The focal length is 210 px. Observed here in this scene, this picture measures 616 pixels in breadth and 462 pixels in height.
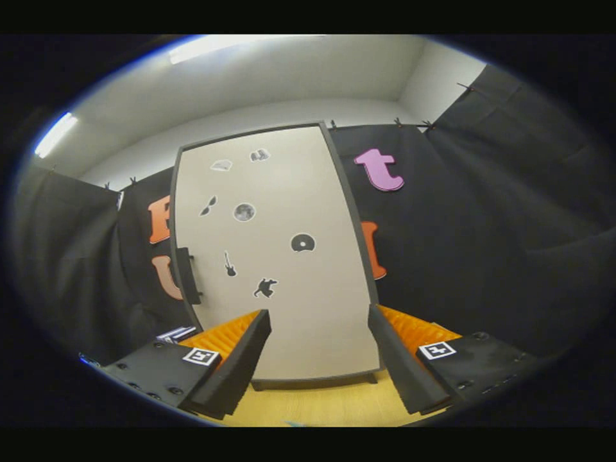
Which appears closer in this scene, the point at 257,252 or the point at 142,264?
the point at 257,252

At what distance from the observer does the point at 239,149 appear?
1.512 ft

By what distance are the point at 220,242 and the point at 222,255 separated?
0.105ft

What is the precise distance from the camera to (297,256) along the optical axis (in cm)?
41.7

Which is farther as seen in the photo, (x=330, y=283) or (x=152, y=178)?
(x=152, y=178)

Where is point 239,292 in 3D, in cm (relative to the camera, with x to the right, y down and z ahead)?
(-14.5, 14.8, 40.9)

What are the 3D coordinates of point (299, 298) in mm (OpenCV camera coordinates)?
(-18, 155, 406)

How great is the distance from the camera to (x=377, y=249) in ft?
3.11

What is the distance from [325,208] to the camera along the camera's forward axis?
1.415 ft

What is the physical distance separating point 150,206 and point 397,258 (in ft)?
4.93

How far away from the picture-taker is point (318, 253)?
41.7 cm

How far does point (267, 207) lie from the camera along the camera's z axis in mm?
434

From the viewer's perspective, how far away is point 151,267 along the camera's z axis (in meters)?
1.03

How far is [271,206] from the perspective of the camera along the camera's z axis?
1.425 ft

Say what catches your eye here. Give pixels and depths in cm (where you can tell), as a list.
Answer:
- wooden tabletop [317, 404]
- dark bar handle [188, 274]: 40.1 cm
- tall cabinet [278, 256]: 41.8 cm

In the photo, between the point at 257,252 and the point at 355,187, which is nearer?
the point at 257,252

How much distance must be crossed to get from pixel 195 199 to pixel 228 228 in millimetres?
125

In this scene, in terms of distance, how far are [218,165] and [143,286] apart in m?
1.11
